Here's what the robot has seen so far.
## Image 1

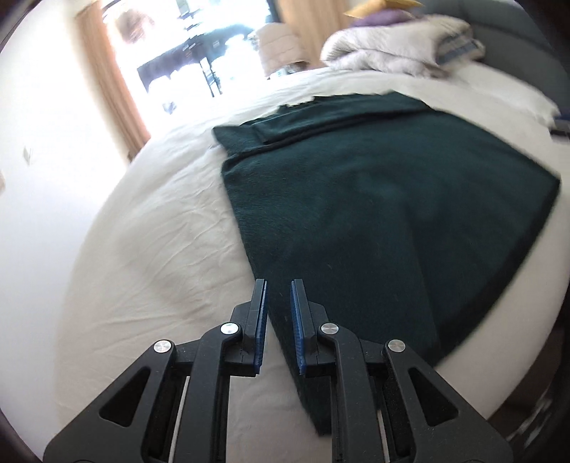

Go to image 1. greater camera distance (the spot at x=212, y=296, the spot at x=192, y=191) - The spot at x=192, y=191.
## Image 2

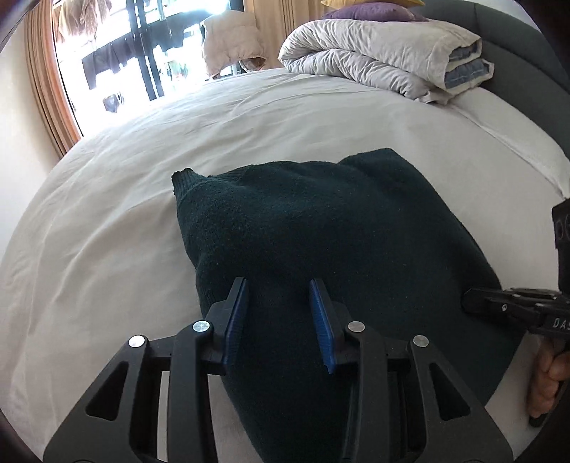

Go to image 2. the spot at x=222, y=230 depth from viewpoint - 13.6 centimetres.
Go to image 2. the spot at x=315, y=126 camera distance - 34.7 centimetres.
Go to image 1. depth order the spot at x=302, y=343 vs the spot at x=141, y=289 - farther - The spot at x=141, y=289.
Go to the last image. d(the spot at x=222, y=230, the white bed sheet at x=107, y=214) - 22.5 centimetres.
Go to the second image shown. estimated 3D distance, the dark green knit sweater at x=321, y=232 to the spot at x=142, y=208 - 21.3 centimetres.
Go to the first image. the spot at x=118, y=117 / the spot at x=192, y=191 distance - 240.8 centimetres.
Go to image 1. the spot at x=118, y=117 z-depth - 166.3 centimetres.
